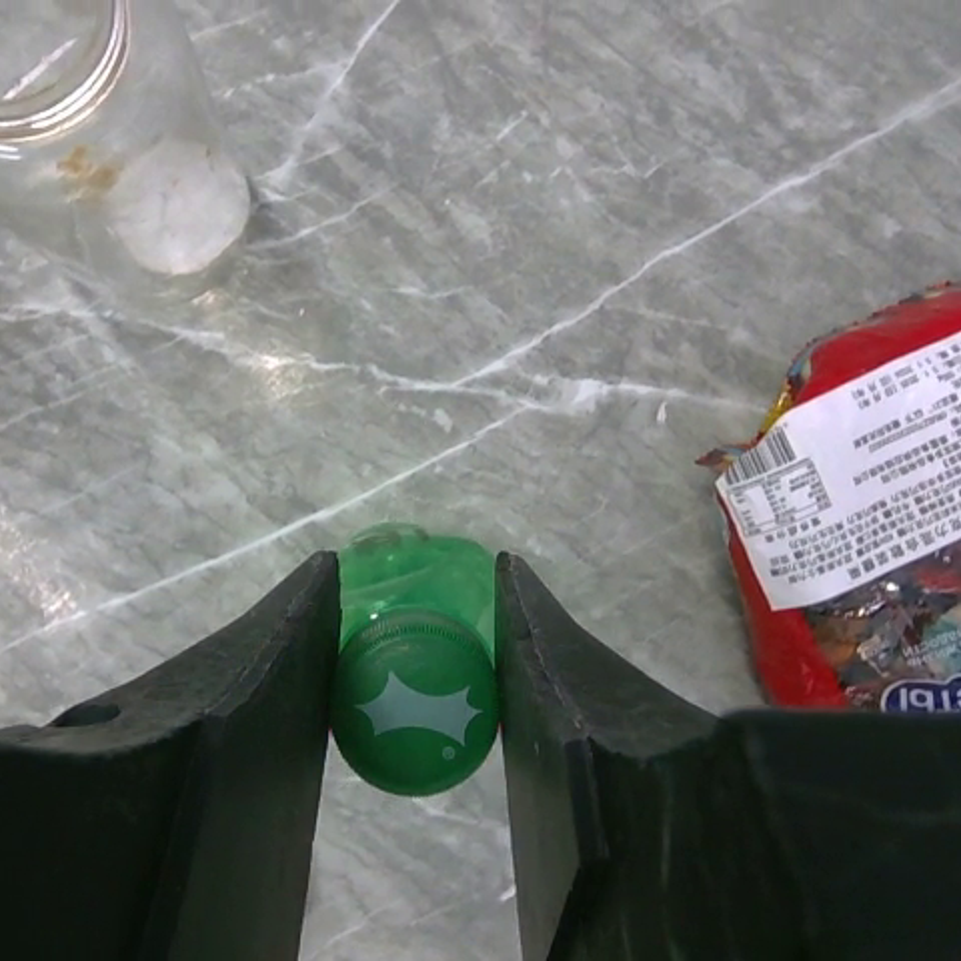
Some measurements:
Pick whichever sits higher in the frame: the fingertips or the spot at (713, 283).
The spot at (713, 283)
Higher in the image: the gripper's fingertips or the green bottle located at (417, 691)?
The gripper's fingertips
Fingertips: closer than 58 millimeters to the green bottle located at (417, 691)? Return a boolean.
True
